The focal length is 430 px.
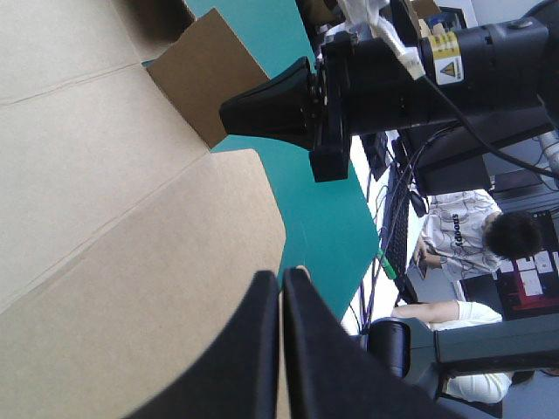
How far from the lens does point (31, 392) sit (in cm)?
24.4

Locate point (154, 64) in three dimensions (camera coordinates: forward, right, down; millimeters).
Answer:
(388, -109, -111)

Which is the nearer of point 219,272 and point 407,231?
point 219,272

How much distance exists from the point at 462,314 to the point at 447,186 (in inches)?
19.73

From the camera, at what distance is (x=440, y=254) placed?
214.3 cm

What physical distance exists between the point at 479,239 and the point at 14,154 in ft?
7.043

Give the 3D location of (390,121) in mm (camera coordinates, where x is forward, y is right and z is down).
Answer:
(297, 79, -46)

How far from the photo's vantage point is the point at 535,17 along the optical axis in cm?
27.4

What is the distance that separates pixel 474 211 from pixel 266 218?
1831mm

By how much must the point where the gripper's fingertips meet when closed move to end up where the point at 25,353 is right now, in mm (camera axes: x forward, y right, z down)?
(127, -143, 63)

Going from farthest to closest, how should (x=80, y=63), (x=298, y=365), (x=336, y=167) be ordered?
(x=80, y=63) → (x=336, y=167) → (x=298, y=365)

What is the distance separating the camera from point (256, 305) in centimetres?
9.4

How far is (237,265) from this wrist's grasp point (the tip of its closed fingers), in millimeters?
315

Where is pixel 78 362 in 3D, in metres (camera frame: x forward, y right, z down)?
(0.271, -0.123, 0.109)

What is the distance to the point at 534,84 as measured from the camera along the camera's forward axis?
272mm

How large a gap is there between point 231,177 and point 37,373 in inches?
10.20

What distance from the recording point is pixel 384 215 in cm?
133.6

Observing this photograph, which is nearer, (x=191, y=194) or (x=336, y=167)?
(x=336, y=167)

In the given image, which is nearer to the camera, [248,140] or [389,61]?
[389,61]

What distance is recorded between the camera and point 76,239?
29.2cm

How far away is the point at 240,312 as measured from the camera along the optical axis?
0.303 feet

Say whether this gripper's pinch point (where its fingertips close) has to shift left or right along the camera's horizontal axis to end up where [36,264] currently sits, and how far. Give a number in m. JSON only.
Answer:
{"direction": "left", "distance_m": 0.148}

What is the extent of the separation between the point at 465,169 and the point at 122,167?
140.1 centimetres

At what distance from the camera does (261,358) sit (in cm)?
7.5

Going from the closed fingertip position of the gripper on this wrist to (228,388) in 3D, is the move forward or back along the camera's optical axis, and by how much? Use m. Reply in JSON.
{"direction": "back", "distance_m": 0.054}

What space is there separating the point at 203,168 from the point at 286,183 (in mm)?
173

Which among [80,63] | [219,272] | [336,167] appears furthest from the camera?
[219,272]
